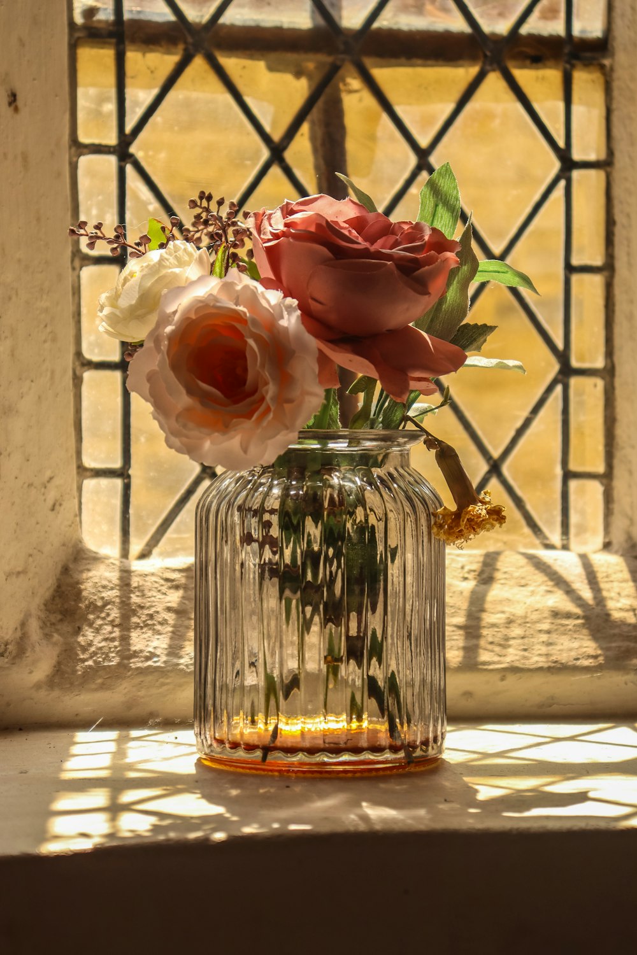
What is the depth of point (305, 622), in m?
1.14
